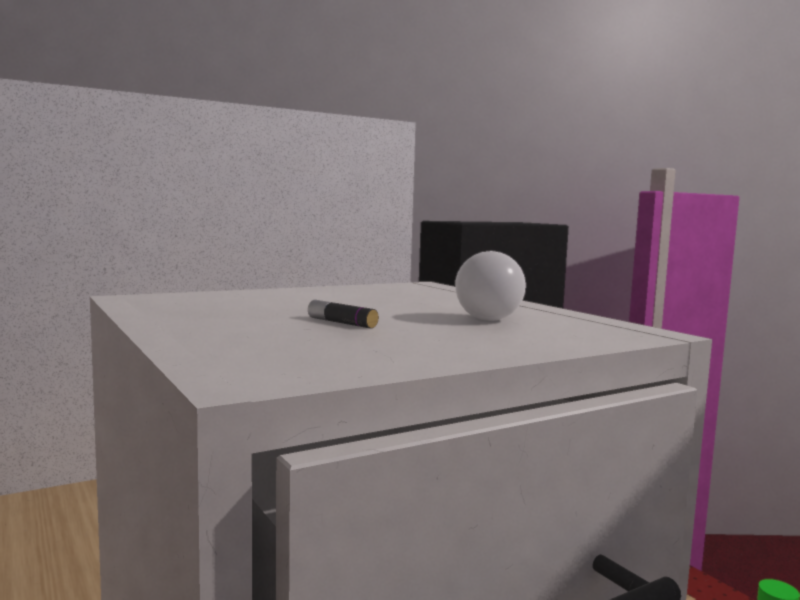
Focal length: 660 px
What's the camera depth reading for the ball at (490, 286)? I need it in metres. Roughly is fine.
0.4m

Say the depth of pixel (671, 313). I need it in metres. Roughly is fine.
2.0m

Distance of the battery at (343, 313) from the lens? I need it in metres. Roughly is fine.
0.3m

